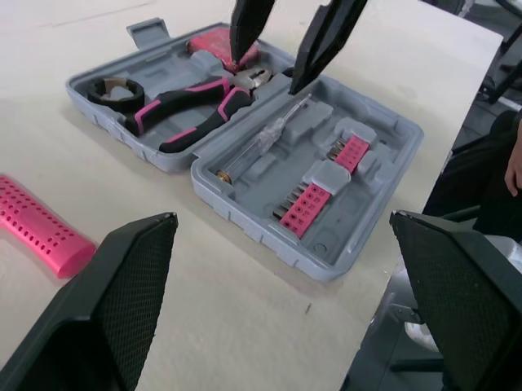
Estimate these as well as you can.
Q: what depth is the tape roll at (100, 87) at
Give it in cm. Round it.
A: ~26 cm
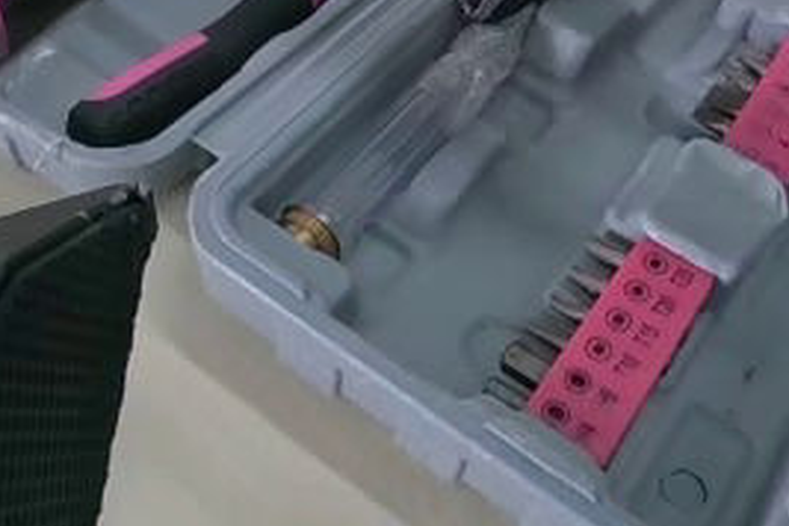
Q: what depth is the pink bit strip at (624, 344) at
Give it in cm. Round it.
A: ~20 cm
